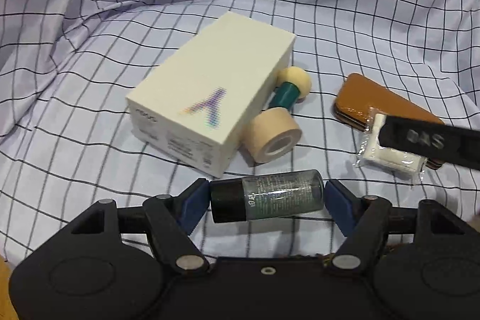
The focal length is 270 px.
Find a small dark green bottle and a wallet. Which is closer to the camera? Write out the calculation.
Small dark green bottle: pixel (267, 200), depth ≈ 14.0 cm
Wallet: pixel (370, 100), depth ≈ 29.5 cm
Compare the depths: 14.0 < 29.5
Closer to the camera: small dark green bottle
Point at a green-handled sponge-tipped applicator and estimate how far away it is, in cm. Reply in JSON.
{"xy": [290, 89], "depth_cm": 27.6}
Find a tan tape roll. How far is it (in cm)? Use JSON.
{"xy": [272, 136], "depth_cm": 21.1}
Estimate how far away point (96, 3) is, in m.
0.327
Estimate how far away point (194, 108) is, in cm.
19.6
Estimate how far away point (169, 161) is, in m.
0.221
